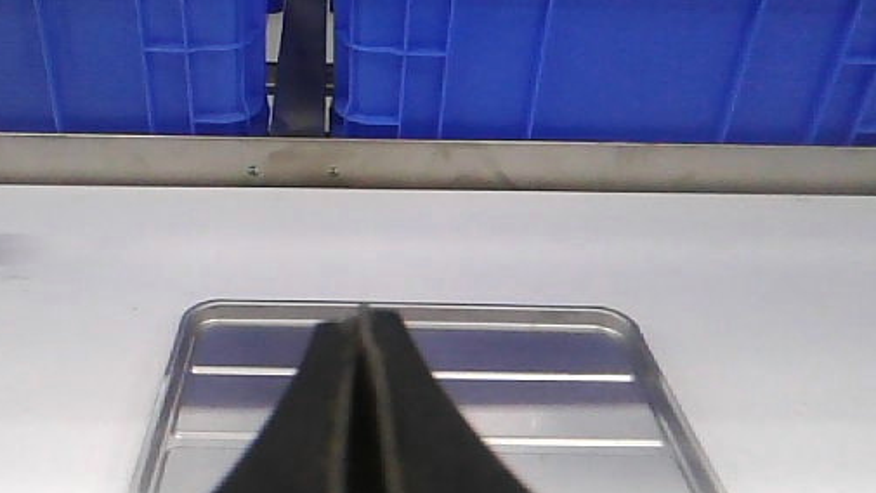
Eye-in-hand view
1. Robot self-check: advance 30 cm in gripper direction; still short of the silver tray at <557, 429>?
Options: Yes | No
No
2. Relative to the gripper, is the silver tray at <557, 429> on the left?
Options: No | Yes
No
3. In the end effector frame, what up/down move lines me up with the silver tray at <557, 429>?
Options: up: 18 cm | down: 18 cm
down: 18 cm
